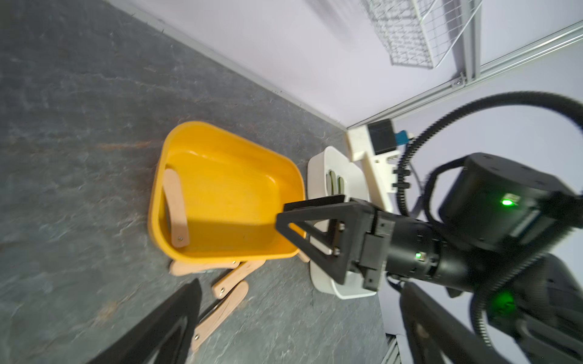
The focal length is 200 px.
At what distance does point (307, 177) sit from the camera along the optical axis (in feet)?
1.748

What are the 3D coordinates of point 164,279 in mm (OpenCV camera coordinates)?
(-161, 117, 255)

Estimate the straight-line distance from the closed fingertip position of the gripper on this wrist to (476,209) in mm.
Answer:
141

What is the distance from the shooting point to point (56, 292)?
19.1cm

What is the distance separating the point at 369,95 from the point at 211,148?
54.5cm

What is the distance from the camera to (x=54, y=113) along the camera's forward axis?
217 millimetres

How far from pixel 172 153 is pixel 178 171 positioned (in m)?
0.026

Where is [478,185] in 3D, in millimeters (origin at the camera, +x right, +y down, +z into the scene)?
(127, 4, 141)

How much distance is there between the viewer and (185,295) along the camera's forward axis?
8.5 cm

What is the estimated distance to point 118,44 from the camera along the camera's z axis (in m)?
0.277

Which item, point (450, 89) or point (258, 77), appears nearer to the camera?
point (258, 77)

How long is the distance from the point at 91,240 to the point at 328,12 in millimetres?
484

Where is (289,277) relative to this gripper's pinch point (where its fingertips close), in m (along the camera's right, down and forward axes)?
(-0.009, 0.133, 0.316)

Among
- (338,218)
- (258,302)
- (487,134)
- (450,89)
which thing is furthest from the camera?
(450,89)

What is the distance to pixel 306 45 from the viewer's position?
44.6cm

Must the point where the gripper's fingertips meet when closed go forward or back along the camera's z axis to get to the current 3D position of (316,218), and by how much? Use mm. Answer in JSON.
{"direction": "forward", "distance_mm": 82}

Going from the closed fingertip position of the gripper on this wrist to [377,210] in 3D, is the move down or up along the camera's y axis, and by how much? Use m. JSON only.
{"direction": "up", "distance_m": 0.025}

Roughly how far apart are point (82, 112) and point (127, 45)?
0.379 feet

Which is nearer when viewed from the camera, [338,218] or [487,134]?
[338,218]

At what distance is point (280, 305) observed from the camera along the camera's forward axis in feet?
1.240

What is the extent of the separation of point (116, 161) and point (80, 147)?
0.033 meters

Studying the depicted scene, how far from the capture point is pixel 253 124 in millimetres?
431

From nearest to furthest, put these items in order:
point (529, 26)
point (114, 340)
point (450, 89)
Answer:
point (114, 340), point (529, 26), point (450, 89)

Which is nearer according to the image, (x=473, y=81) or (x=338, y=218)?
(x=338, y=218)

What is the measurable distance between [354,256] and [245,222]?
24.0 cm

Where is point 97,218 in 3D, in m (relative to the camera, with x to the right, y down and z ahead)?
(-0.214, 0.040, 0.223)

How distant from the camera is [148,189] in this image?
264 mm
